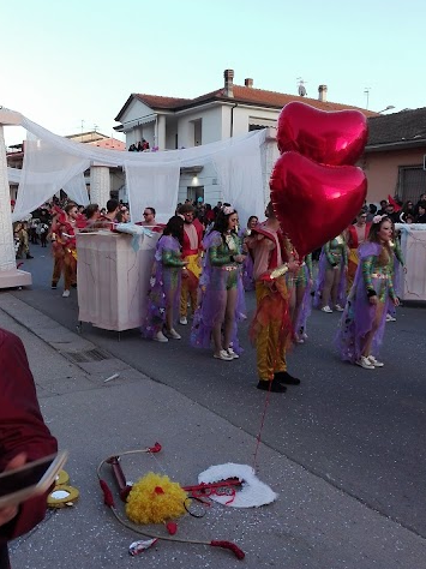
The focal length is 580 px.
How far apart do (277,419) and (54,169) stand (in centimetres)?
762

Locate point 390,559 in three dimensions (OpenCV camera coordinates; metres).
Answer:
(0.88, 1.36, 2.90)

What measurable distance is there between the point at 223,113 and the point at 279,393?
81.5 feet

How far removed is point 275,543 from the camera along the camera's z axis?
3.01 metres

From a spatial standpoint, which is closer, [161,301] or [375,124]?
[161,301]

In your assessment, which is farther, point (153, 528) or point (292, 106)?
point (292, 106)

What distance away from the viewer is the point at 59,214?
1075 cm

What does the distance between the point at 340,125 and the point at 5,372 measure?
2.83m

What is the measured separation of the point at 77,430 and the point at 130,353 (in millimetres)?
2303

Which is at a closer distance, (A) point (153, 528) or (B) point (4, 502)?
(B) point (4, 502)

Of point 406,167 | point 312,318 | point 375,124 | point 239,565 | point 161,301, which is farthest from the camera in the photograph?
point 375,124

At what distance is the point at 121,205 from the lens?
33.6 feet

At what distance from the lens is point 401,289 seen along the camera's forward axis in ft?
34.2

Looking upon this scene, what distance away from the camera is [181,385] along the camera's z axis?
17.9 feet

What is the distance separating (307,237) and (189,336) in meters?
4.10

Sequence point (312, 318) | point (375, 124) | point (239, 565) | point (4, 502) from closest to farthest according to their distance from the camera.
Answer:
point (4, 502), point (239, 565), point (312, 318), point (375, 124)

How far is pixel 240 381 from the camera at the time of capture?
5715 millimetres

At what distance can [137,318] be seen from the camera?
7.25 metres

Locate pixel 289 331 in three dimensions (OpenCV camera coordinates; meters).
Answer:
(0.71, 0.44, 5.41)

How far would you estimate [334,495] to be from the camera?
3.50 meters

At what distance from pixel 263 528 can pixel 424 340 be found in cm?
524

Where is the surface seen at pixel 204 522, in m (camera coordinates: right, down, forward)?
(-0.05, 1.31, 3.17)

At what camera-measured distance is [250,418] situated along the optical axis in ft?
15.4
